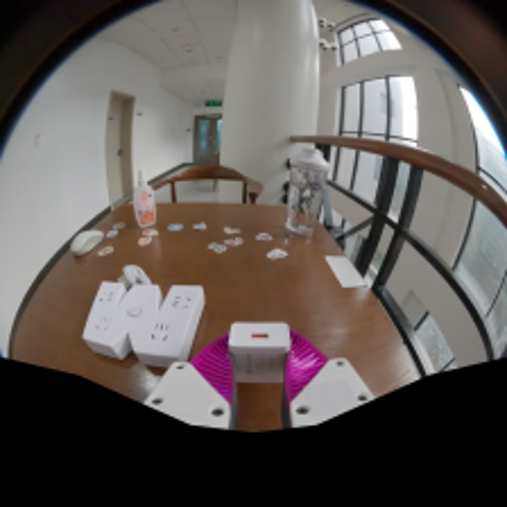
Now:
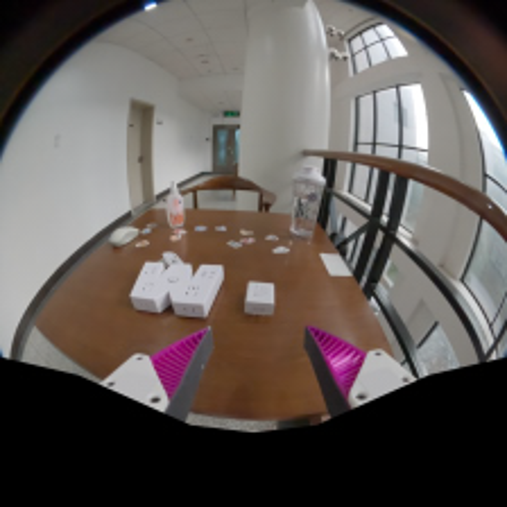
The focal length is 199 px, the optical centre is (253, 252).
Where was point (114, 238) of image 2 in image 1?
[75, 246]
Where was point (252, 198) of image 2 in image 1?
[235, 187]
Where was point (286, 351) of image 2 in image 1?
hidden
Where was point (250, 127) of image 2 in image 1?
[233, 113]
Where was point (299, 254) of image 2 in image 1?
[299, 258]
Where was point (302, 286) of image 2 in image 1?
[311, 306]
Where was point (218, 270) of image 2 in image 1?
[196, 295]
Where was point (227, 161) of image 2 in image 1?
[208, 151]
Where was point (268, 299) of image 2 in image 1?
[271, 340]
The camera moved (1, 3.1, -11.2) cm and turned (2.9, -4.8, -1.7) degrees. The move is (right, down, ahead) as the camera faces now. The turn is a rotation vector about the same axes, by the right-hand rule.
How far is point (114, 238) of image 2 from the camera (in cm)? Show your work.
Match in image 1: (75, 246)
Lens distortion: too large to triangulate
Depth: about 45.7 cm
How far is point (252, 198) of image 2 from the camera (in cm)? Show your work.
Match in image 1: (235, 187)
Lens distortion: small
Corrected for the turn = (235, 187) rotated by (-2.9, 4.8, 1.7) degrees = (254, 198)
Parallax in x = 254 - 252 = 2 px, too small to triangulate
Depth: about 177.7 cm
